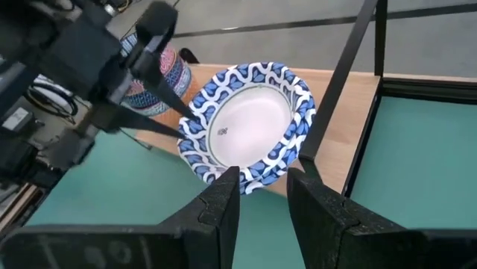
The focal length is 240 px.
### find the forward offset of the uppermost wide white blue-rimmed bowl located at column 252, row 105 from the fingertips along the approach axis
Around 238 mm to go.

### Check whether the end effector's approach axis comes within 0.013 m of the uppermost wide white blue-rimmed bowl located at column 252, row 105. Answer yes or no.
No

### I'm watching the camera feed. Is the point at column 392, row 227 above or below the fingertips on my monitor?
The point at column 392, row 227 appears below the fingertips in the picture.

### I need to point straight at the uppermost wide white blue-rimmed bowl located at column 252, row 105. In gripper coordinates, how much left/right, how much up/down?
It's 4 mm to the right and 24 mm down.

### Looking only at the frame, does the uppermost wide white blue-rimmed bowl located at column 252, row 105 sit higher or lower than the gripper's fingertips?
The uppermost wide white blue-rimmed bowl located at column 252, row 105 is higher in the frame.

